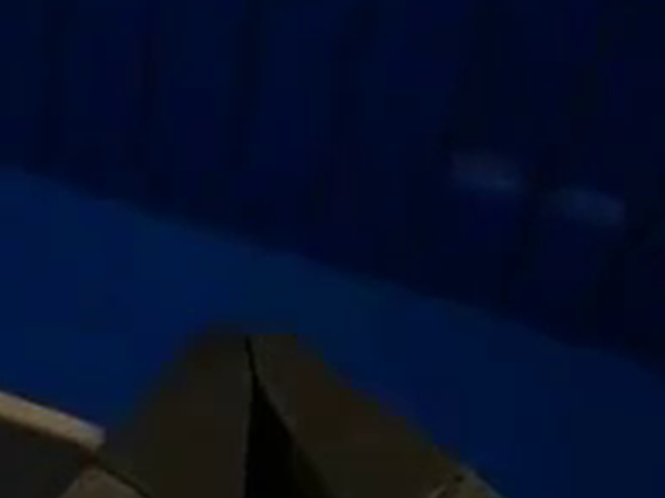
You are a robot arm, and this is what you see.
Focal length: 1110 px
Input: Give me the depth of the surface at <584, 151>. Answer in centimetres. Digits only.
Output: 32.3
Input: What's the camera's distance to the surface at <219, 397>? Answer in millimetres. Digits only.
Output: 88
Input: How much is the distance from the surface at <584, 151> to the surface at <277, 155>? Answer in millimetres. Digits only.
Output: 91
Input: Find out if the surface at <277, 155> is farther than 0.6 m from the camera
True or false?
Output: false
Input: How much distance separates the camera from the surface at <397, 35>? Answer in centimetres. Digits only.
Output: 31.5
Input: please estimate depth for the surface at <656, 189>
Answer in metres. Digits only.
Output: 0.326
